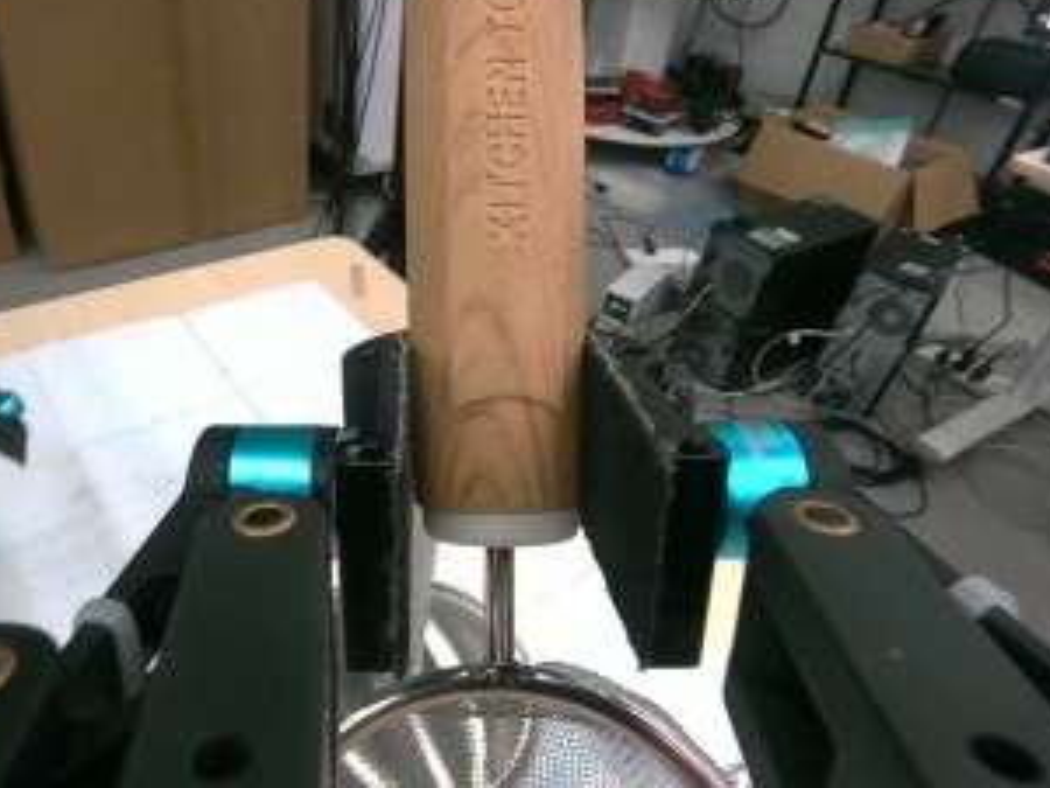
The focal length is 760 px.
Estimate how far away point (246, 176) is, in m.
2.11
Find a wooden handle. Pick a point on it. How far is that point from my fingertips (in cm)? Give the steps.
Where the fingertips would meet: pixel (475, 411), depth ≈ 11.2 cm
Wooden handle: pixel (495, 201), depth ≈ 9.2 cm
Ahead = object depth - fingertip depth = 9.2 - 11.2 = -2.0 cm
Right of the fingertips ≈ 0.1 cm
Down from the fingertips ≈ -2.7 cm
Total distance = √(ahead² + right² + down²) = √((-2.0)² + 0.1² + (-2.7)²) = 3.4 cm
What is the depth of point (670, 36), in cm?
304.2
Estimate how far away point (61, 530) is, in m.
0.46
